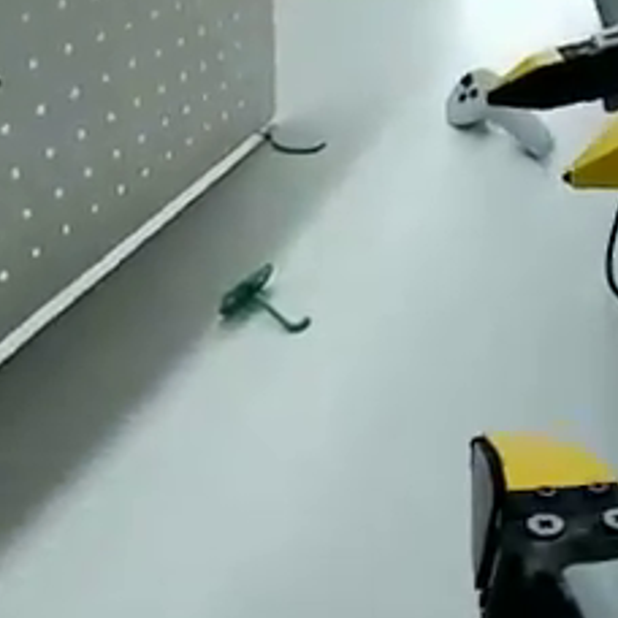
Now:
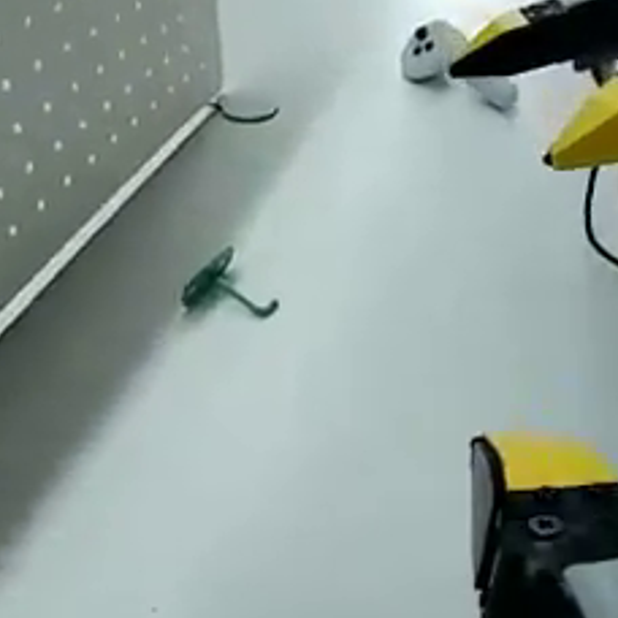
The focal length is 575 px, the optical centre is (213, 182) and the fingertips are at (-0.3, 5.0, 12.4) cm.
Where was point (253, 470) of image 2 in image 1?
[273, 474]
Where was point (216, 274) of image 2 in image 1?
[254, 288]
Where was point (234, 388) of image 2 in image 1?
[262, 400]
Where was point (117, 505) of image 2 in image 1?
[132, 504]
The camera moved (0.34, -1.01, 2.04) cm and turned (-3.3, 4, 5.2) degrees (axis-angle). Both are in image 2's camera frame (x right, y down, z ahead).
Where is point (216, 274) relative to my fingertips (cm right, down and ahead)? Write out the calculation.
Same point in image 1: (254, 288)
Lens distortion: small
Corrected for the turn = (254, 288) rotated by (3.3, -4, -5.2) degrees = (221, 252)
Parallax in y = 252 - 274 = -22 px
Pixels from centre = 252 - 182 = 70 px
Depth = (focal length * move down - pixels from centre * move ahead) / parallax = (575 * (-1.01) - 70 * 2.04) / (-22) = (-580.75 - 142.8) / (-22) = -723.55 / (-22) = 32.9 cm
Right of the camera = (x - centre x) * depth / focal length = (216 - 213) * 32.9 / 575 = 0.2 cm
Down from the camera = (y - centre y) * depth / focal length = (274 - 182) * 32.9 / 575 = 5.3 cm
Offset = (right, down, depth) - fingertips = (0.2, 5.3, 32.9) - (-0.3, 5.0, 12.4) = (0.5, 0.3, 20.5) cm
Between the fingers? no
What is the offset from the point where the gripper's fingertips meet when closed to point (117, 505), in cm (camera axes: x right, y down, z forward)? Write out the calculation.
Same point in image 1: (132, 504)
Lens distortion: too large to triangulate
Depth: about 22.1 cm
Right of the camera: about -4.2 cm
Down from the camera: about 14.2 cm
Offset = (right, down, depth) - fingertips = (-4.2, 14.2, 22.1) - (-0.3, 5.0, 12.4) = (-3.9, 9.2, 9.7) cm
Between the fingers? no
